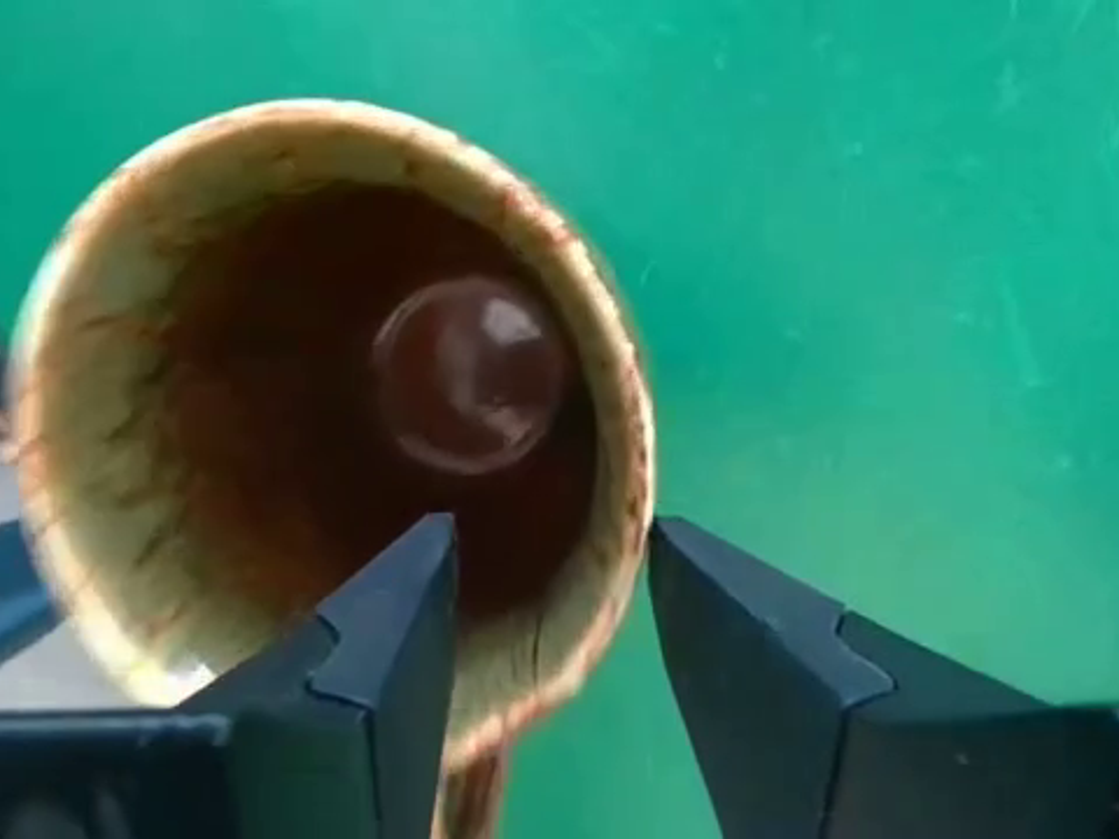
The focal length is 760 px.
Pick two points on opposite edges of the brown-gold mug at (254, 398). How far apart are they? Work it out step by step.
Actual size ≈ 8.8 cm
Endpoints: (28, 299), (638, 568)
Apparent size = √((638 - 28)² + (568 - 299)²) = 667 px
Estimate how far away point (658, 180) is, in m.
0.200
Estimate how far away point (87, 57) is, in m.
0.224
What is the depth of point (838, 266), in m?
0.196
